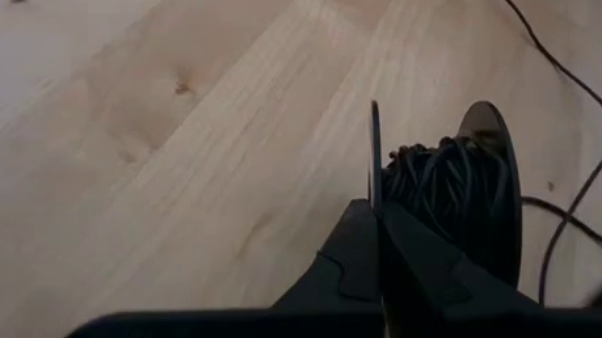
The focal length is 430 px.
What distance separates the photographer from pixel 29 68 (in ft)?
0.530

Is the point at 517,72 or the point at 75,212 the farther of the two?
the point at 517,72

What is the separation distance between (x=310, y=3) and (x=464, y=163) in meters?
0.138

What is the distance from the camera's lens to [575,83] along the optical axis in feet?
0.812

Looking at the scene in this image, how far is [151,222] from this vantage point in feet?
0.480

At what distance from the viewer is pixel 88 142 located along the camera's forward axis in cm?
15.4

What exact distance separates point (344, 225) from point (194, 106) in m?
0.103

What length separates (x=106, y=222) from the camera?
143 mm

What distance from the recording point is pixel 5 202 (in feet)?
0.456

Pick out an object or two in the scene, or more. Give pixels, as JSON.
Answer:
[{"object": "thin cord", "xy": [576, 79]}]

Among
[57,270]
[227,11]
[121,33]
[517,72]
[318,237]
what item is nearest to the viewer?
[57,270]

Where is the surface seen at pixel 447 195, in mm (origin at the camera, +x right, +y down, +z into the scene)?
(41, 8, 116)

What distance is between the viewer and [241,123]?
173 millimetres

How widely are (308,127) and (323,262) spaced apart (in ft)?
0.369

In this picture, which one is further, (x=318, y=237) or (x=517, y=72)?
(x=517, y=72)

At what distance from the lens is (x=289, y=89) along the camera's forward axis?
187mm

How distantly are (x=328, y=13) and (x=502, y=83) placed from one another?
106 millimetres

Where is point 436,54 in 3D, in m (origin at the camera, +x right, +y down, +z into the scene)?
(0.075, -0.063, 0.225)
